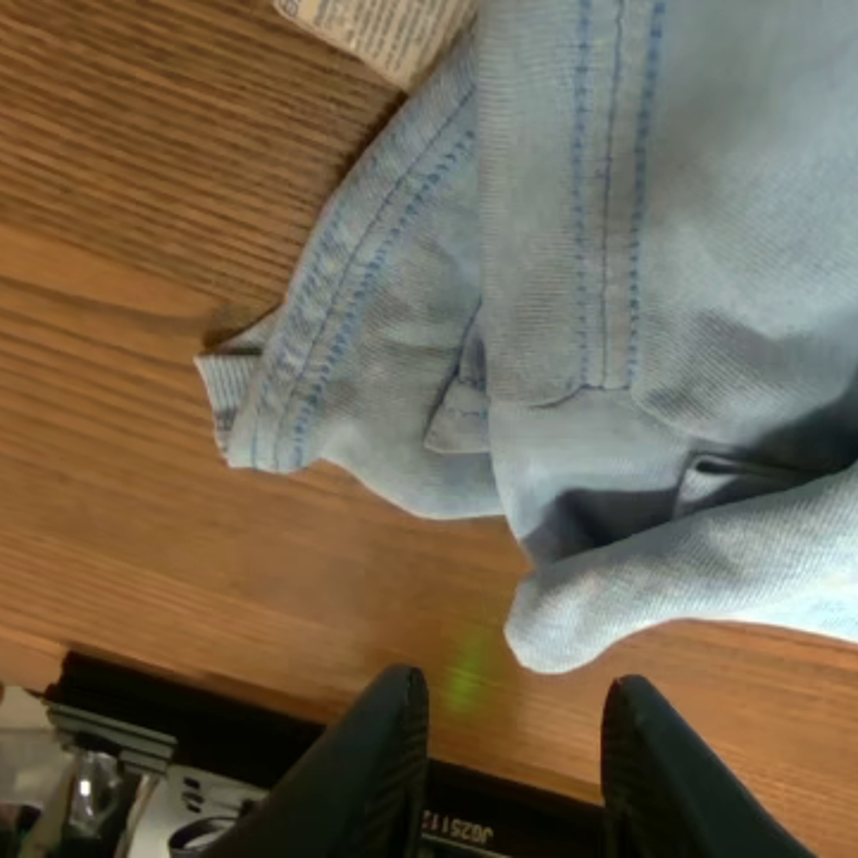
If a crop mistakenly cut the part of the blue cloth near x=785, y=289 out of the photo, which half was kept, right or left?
Left.
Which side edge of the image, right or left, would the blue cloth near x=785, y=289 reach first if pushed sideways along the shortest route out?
Right.
